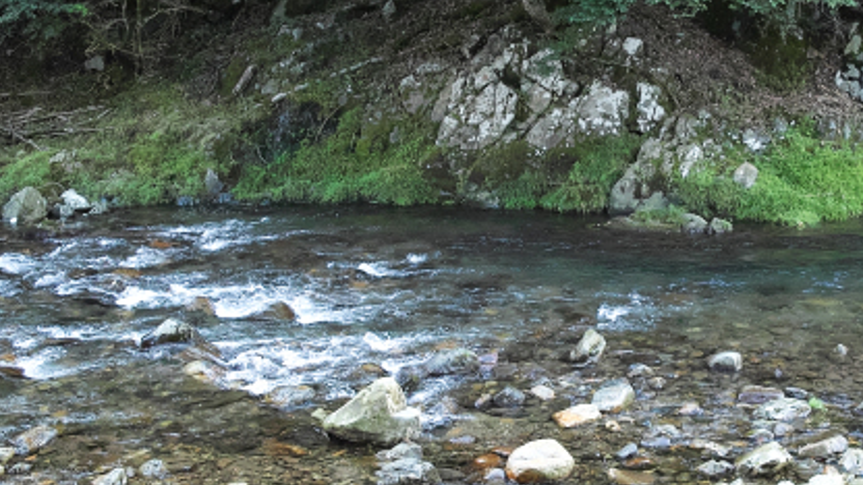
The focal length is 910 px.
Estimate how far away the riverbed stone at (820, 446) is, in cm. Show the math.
Edges: (799, 456), (848, 441)
True size: about 29.6 cm
Size in the image = sqrt((848 - 799)^2 + (456 - 441)^2) = 51 px
Distance from the camera = focal length * true size / size in the image = 910 * 29.6 / 51 = 528.2 cm
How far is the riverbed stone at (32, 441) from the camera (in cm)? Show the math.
Edges: (14, 448), (56, 429)
True size: about 28.3 cm
Size in the image = sqrt((56 - 14)^2 + (448 - 429)^2) = 46 px
Distance from the camera = focal length * true size / size in the image = 910 * 28.3 / 46 = 559.8 cm
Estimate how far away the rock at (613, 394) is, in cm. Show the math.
Edges: (592, 396), (635, 396)
True size: about 28.7 cm
Size in the image = 635 - 592 = 43 px
Distance from the camera = focal length * true size / size in the image = 910 * 28.7 / 43 = 607.4 cm
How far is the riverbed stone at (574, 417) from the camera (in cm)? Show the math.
Edges: (555, 423), (598, 408)
True size: about 29.5 cm
Size in the image = sqrt((598 - 555)^2 + (423 - 408)^2) = 46 px
Distance from the camera = focal length * true size / size in the image = 910 * 29.5 / 46 = 583.6 cm
